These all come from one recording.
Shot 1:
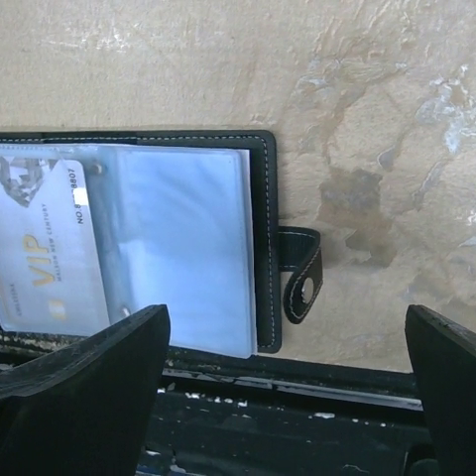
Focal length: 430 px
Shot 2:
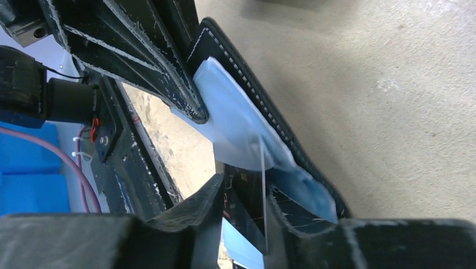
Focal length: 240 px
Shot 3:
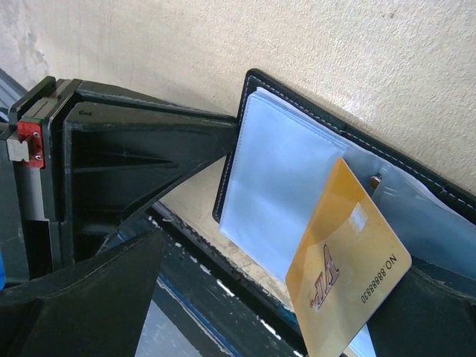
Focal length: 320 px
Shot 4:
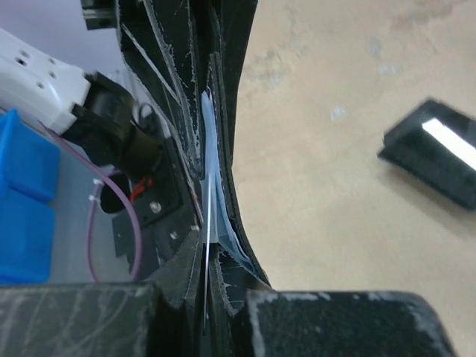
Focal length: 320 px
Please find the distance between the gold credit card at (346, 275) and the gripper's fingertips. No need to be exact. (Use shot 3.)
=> 44 millimetres in a straight line.
